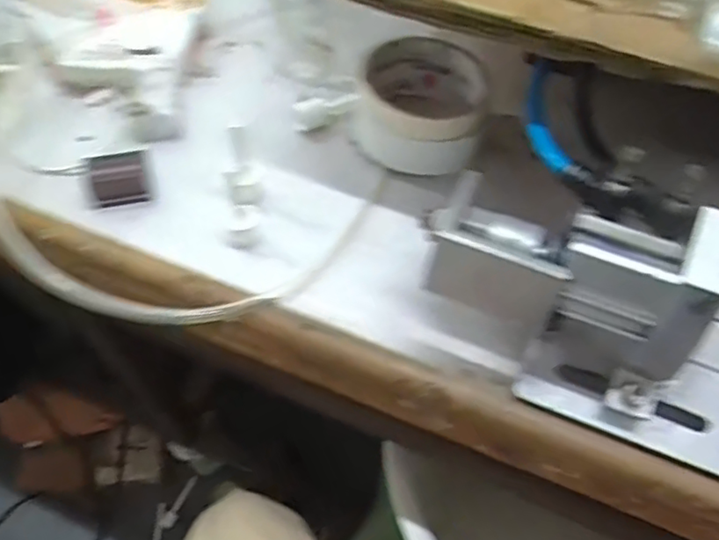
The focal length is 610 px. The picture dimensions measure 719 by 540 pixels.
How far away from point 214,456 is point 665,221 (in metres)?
0.768

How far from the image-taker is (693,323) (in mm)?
265

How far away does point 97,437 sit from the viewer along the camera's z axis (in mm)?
956

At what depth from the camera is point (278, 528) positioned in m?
0.496

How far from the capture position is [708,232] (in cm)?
25.9

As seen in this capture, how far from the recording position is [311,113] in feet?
1.419

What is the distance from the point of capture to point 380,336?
0.356 m

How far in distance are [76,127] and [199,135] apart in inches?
3.47

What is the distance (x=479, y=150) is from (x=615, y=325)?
176mm

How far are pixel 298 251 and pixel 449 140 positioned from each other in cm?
12.0

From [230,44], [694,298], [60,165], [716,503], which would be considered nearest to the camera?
[694,298]

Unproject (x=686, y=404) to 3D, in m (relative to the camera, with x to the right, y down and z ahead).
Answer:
(0.167, 0.068, 0.313)

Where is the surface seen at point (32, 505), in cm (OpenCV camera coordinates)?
(-52.6, 37.8, 98.4)

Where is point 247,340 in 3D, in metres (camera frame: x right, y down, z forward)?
(-0.069, 0.044, 0.379)

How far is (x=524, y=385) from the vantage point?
1.062 feet

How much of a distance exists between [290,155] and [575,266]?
220 millimetres

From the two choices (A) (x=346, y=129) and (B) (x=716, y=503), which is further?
(A) (x=346, y=129)

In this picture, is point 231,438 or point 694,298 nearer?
point 694,298

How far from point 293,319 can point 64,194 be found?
18.0 cm

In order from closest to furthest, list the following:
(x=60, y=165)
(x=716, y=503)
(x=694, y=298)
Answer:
(x=694, y=298) < (x=716, y=503) < (x=60, y=165)

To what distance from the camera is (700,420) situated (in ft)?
1.010

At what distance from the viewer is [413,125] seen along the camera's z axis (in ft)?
1.275
